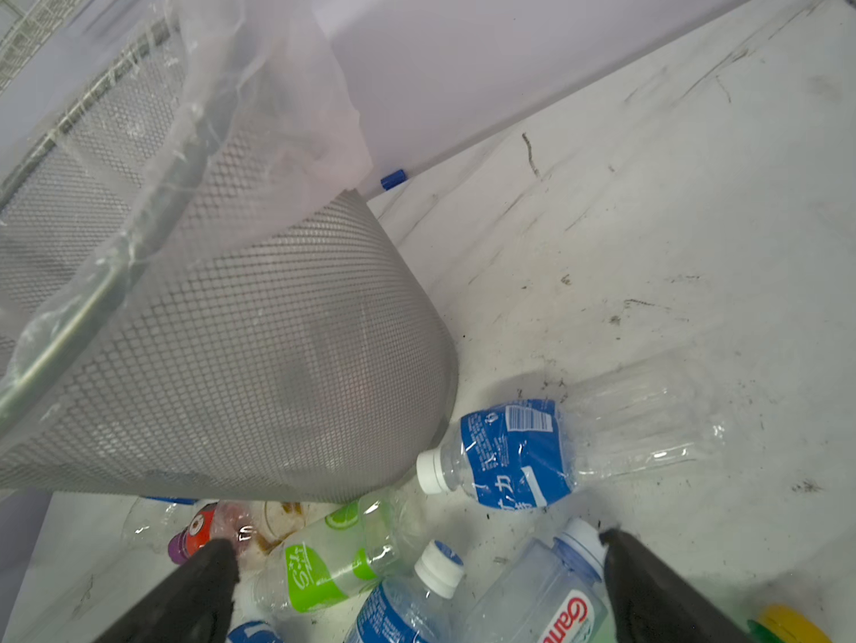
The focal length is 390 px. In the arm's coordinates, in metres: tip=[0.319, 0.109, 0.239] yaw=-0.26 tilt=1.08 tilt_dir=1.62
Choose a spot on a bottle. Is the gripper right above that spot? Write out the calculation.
Bottle: pixel (636, 419)
Going straight down, the gripper lands at: (559, 565)
Error right in the image ≈ 0.063 m
Error up in the image ≈ 0.086 m
Image right, in the arm's axes = (cos(yaw), sin(yaw)) = (cos(-0.26), sin(-0.26)) = (0.966, -0.257)
Image up, in the arm's axes = (-sin(yaw), cos(yaw)) = (0.257, 0.966)
Move = error right × image right + error up × image up = 0.063 × (0.966, -0.257) + 0.086 × (0.257, 0.966) = (0.083, 0.067) m
New position = tip + move = (0.319, 0.109) + (0.083, 0.067) = (0.402, 0.176) m
Distance to move = √(0.083² + 0.067²) = 0.107 m
Lined up (within 0.02 m)? 0.107 ≥ 0.02, so no
